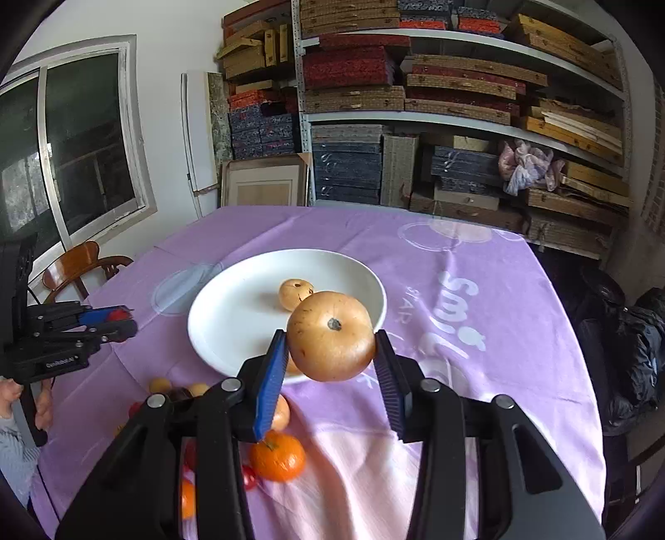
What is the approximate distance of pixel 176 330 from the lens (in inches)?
12.77

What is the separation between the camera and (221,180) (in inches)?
62.16

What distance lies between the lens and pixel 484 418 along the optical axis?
61 millimetres

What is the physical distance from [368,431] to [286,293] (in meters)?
0.19

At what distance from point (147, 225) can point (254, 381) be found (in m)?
1.52

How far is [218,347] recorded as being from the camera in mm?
278

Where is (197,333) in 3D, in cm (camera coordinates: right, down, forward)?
(-16.0, 7.3, 27.7)

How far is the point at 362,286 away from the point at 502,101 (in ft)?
4.17

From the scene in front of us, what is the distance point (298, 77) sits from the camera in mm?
1100

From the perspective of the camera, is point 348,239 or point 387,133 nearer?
point 348,239

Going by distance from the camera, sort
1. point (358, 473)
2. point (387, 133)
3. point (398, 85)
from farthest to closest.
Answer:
point (387, 133) > point (398, 85) > point (358, 473)

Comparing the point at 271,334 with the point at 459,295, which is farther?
the point at 459,295

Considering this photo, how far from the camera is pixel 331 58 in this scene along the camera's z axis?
918mm

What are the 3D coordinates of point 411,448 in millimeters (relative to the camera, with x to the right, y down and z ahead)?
(74, 157, 182)

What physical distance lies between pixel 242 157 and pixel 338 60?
966mm

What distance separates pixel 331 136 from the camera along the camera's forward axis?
1.27 meters

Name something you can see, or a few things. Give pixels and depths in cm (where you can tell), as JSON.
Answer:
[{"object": "tan round fruit", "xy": [330, 337], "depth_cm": 10.8}, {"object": "plate", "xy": [233, 315], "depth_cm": 33.9}, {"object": "wooden chair", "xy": [79, 261]}]

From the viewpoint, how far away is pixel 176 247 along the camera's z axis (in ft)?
1.87
